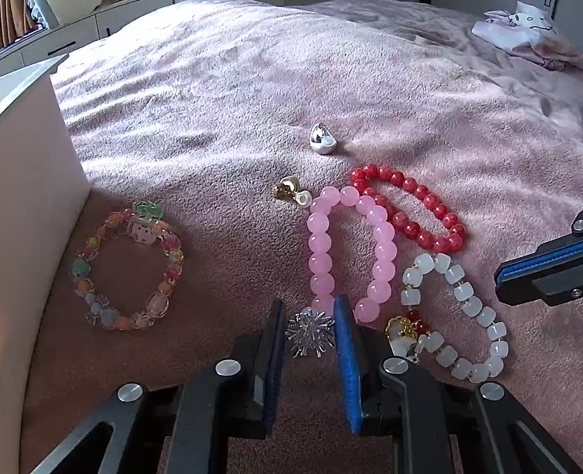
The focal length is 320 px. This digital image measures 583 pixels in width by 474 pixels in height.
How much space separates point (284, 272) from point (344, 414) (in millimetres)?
76

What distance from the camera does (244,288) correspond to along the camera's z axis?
154mm

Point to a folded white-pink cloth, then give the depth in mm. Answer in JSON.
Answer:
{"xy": [530, 35], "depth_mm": 489}

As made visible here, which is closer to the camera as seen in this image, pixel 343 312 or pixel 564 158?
pixel 343 312

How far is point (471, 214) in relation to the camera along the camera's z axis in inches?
7.17

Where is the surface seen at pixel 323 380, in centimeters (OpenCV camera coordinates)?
(1.3, 6.2, 12.7)

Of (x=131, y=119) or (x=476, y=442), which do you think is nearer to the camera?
(x=476, y=442)

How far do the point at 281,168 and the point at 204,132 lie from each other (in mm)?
81

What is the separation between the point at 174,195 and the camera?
18.8 centimetres

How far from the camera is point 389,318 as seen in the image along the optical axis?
0.149 m

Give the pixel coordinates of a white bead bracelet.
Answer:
[463,321]

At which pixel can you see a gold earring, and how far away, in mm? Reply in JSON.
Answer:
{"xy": [291, 191], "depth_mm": 192}

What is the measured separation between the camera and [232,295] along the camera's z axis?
5.95 inches

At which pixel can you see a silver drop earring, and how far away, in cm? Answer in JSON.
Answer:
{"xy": [323, 139], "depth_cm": 21.6}

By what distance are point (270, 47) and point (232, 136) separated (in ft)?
0.456

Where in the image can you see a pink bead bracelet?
(348, 253)

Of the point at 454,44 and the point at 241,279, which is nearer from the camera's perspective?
the point at 241,279

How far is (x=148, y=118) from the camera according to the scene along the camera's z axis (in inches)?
9.99

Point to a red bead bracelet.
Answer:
(411, 207)

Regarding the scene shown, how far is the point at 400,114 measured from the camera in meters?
0.232

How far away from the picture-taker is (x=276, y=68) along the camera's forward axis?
0.278 m

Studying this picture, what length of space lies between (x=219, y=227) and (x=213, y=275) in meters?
0.030

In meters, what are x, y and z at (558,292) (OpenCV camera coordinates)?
(0.110, 0.024, 0.096)
